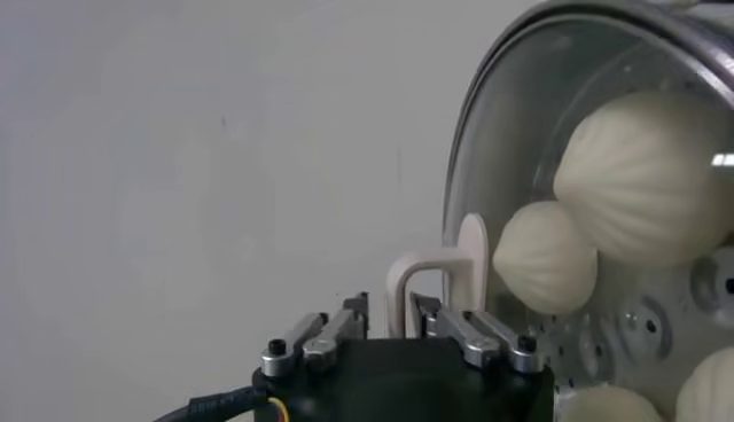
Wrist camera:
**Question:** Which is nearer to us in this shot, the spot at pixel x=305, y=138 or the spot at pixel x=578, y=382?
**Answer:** the spot at pixel x=578, y=382

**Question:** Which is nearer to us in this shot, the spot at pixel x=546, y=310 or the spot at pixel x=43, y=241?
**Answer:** the spot at pixel x=546, y=310

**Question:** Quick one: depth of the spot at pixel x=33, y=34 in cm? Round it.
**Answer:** about 44 cm

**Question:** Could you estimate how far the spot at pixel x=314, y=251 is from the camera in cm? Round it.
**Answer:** about 49 cm

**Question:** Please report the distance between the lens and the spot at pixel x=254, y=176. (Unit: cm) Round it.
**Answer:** about 47 cm

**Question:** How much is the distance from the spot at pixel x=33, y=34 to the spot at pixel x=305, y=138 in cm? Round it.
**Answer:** about 34 cm

